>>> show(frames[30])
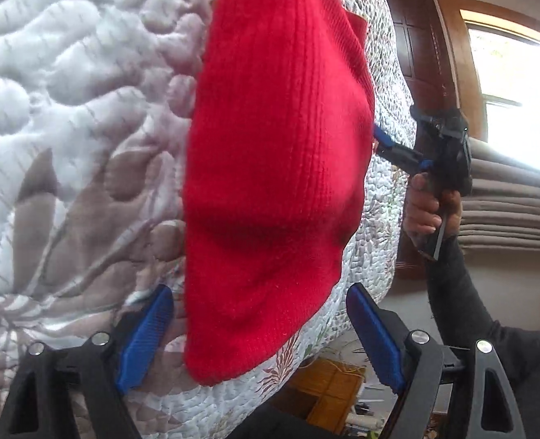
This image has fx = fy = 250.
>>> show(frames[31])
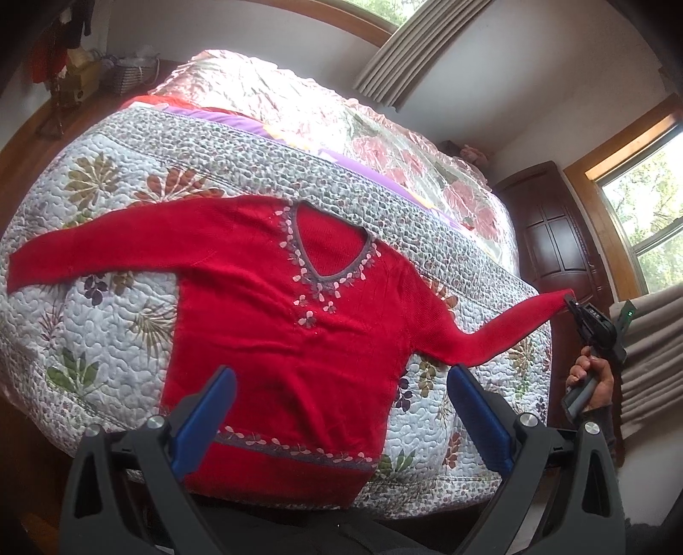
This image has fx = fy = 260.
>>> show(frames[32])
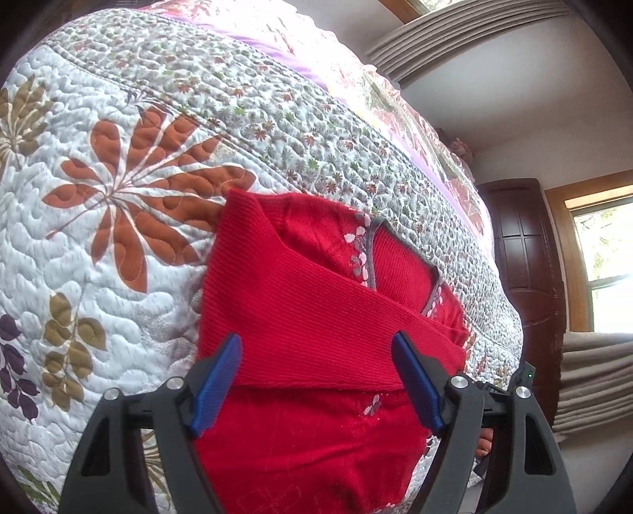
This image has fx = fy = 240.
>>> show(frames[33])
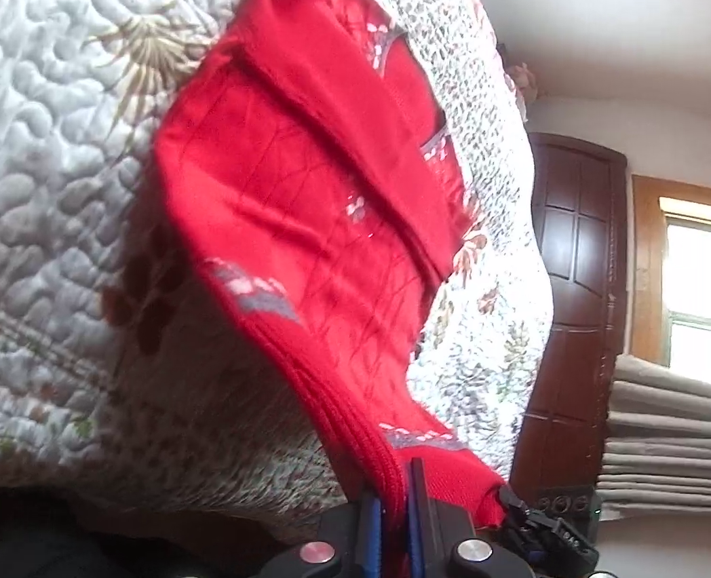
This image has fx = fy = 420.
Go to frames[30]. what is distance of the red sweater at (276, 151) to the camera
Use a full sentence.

Judging by eye, the red sweater at (276, 151) is 8.8 centimeters from the camera.

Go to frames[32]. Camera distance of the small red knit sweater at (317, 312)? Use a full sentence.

The small red knit sweater at (317, 312) is at a depth of 23.5 centimeters.

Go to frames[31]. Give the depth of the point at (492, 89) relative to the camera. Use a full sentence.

Along the camera's viewing axis, the point at (492, 89) is 122.2 centimeters out.

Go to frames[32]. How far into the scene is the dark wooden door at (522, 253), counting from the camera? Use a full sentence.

The camera sees the dark wooden door at (522, 253) at a depth of 105.9 centimeters.

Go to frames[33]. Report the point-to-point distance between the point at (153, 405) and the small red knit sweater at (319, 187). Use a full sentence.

The straight-line distance between the point at (153, 405) and the small red knit sweater at (319, 187) is 21.7 centimeters.

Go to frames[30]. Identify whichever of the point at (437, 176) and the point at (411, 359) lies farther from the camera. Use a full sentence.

Ranking the point at (437, 176) and the point at (411, 359) by depth, the farther comes out as the point at (437, 176).

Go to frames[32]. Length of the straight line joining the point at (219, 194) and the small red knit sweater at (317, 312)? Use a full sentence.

Measured point to point, the point at (219, 194) and the small red knit sweater at (317, 312) are 14.3 centimeters apart.

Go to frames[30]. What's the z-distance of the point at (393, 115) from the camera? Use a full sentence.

Relative to the camera, the point at (393, 115) sits at a depth of 51.6 centimeters.

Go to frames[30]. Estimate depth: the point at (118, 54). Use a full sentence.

The point at (118, 54) has a depth from the camera of 5.9 centimeters.

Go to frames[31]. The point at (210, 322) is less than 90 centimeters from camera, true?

yep

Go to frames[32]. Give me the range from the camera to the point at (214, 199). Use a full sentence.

The range from the camera to the point at (214, 199) is 18.9 centimeters.

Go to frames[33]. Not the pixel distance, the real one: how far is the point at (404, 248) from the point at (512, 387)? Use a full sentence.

The point at (404, 248) and the point at (512, 387) sit about 63.7 centimeters from each other.

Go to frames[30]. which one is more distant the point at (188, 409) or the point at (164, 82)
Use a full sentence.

Of the point at (188, 409) and the point at (164, 82), the one farther from the camera is the point at (188, 409).

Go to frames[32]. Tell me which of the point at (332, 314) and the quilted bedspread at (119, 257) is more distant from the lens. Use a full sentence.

For the point at (332, 314) versus the quilted bedspread at (119, 257), the deeper object is the point at (332, 314).

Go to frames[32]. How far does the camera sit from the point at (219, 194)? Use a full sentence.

Measured from the camera, the point at (219, 194) is 19.2 centimeters away.

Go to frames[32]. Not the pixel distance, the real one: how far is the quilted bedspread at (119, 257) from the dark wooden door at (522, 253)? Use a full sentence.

From the quilted bedspread at (119, 257) to the dark wooden door at (522, 253) it is 166.1 centimeters.

